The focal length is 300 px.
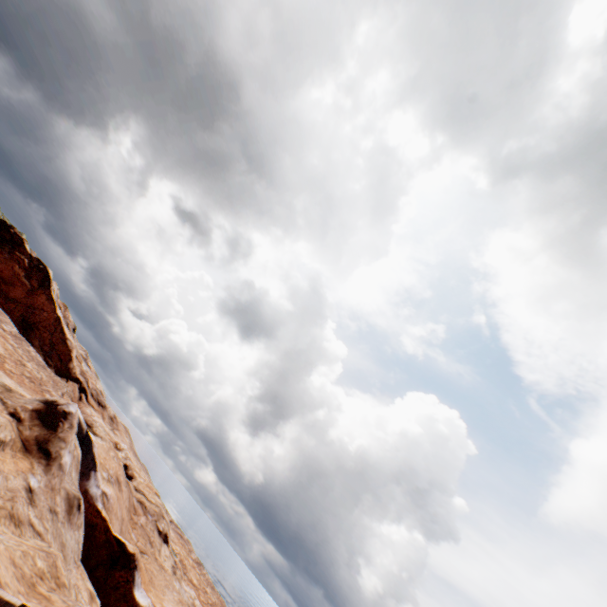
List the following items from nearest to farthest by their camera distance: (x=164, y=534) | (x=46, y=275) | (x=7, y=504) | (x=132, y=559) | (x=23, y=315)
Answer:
(x=7, y=504)
(x=132, y=559)
(x=164, y=534)
(x=23, y=315)
(x=46, y=275)

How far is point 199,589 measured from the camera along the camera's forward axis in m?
46.8

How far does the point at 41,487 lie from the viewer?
55.5ft

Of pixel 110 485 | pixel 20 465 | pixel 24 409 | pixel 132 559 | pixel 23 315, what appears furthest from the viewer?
pixel 23 315

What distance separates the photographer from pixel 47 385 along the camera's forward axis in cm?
2736

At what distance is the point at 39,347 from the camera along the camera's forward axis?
4197cm

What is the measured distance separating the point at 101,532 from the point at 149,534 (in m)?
11.7

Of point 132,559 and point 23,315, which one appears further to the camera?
point 23,315

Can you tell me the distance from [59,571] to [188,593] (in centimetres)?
2969

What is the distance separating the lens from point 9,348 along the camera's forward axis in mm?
26297

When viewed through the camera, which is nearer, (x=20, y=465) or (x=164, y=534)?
(x=20, y=465)

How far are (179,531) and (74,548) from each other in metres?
46.5

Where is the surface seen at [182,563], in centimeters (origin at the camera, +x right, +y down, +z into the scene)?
(-1899, 4088, 4766)

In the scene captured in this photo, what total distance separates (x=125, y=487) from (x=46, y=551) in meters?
20.7

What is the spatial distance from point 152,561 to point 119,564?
8888mm

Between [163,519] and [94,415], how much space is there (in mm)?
19509

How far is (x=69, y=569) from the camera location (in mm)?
16875

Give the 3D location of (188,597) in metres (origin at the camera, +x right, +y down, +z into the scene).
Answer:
(-12.60, 32.20, 33.19)

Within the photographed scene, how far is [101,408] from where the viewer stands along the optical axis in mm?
50531

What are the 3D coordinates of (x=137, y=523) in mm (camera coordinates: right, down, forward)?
(-17361, 22901, 31656)

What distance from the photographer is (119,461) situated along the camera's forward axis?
31.3 m

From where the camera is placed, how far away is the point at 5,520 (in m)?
12.9

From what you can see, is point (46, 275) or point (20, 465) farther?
point (46, 275)
